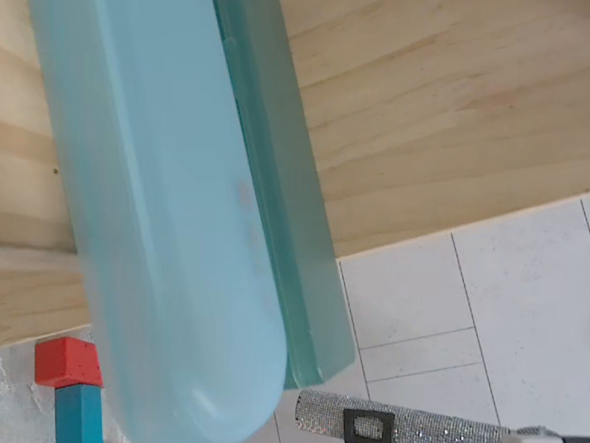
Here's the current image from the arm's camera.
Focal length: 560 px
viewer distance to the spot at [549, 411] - 65.1 cm
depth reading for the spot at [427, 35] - 24.5 cm
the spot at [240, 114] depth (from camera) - 18.0 cm
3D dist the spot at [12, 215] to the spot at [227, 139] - 7.6 cm
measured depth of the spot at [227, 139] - 16.1 cm
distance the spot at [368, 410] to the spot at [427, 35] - 37.5 cm
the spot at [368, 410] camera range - 53.4 cm
